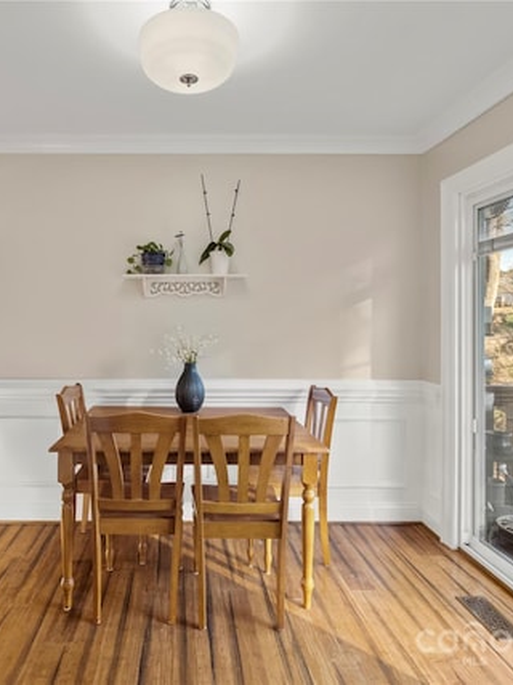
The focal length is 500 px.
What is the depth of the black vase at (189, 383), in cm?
312.5
